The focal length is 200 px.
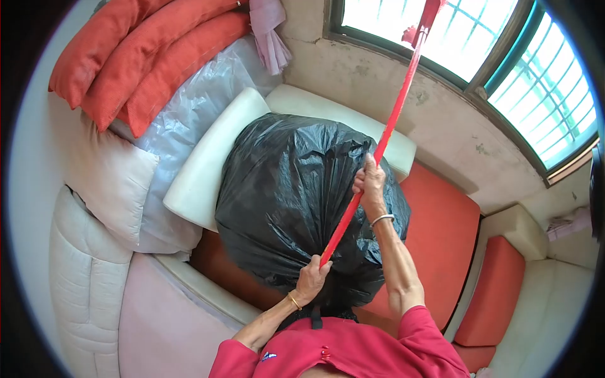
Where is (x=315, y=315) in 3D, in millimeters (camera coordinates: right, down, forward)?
(20, 338, 462)

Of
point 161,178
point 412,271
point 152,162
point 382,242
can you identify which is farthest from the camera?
point 161,178

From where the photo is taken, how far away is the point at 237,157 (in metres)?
0.739

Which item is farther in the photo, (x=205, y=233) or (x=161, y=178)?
(x=205, y=233)

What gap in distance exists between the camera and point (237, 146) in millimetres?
770

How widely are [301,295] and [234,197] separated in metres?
0.459

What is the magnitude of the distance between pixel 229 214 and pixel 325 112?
0.640 metres

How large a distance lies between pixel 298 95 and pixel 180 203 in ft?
2.548

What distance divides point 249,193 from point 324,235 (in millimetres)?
300

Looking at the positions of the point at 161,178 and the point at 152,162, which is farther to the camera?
the point at 161,178

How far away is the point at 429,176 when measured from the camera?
923 mm

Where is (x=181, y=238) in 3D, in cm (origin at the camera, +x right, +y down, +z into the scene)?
(-69.6, 25.4, 88.8)

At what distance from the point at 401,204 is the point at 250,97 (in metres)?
0.798

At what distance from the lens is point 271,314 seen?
387 millimetres

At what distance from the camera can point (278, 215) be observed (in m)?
0.635

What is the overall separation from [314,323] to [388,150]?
33.61 inches

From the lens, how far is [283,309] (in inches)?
15.72

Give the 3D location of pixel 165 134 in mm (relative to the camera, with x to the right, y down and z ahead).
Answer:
(-586, -242, 620)

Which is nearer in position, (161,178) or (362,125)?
(161,178)

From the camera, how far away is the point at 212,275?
3.508 feet

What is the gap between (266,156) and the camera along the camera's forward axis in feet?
2.259

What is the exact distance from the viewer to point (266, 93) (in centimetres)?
94.9

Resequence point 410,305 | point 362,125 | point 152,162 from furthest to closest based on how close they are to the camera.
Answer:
1. point 362,125
2. point 152,162
3. point 410,305
